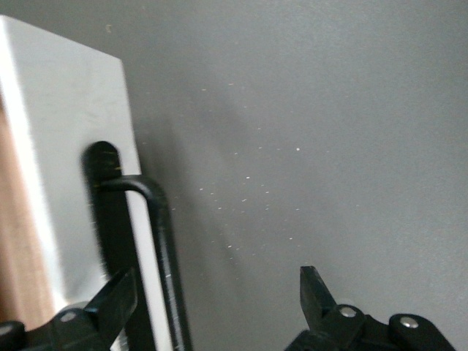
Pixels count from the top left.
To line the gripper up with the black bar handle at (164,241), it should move 3 cm to the left and 3 cm up.
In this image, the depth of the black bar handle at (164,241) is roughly 16 cm.
